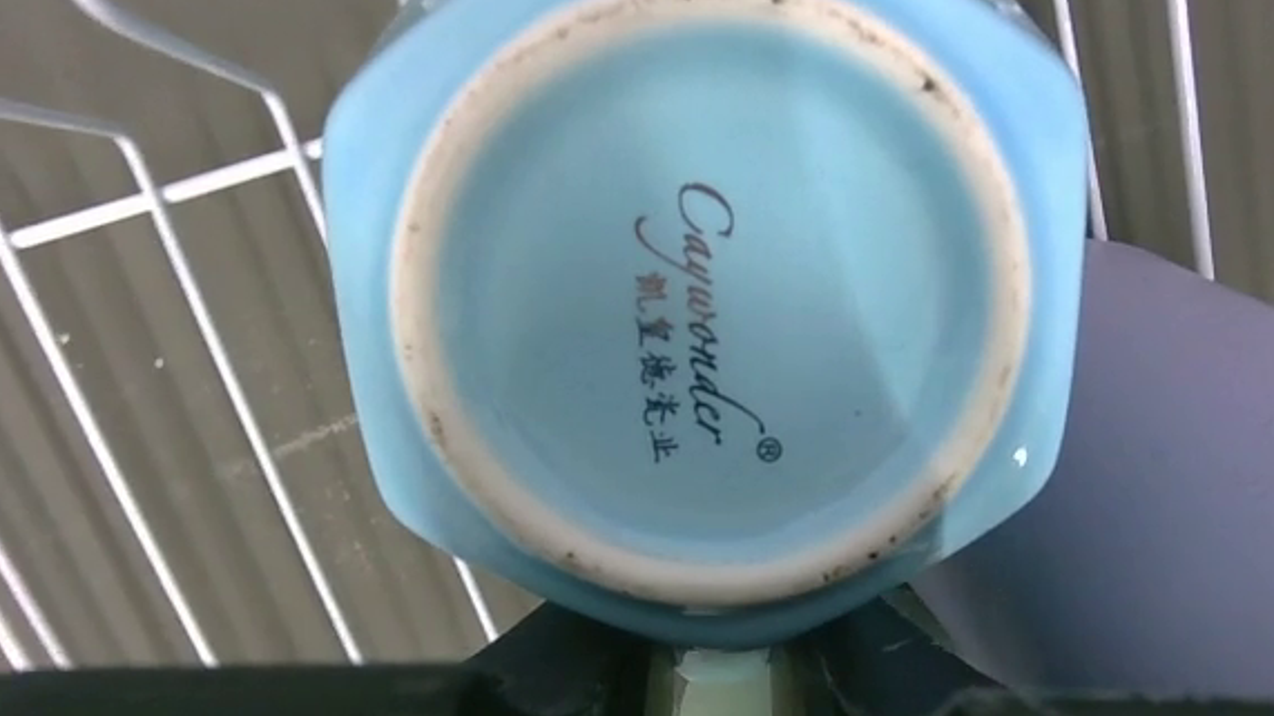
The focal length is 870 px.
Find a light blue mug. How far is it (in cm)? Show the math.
Location: (703, 170)
Edges: (331, 257), (1081, 257)
Size in pixels = 1081 − 331 = 750 px
Physical size ≈ 5.8 cm
Depth = focal length × physical size / size in pixels = 870 × 5.8 / 750 = 6.7 cm
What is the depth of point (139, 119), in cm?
18.1
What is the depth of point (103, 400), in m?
0.20
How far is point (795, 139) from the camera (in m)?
0.06
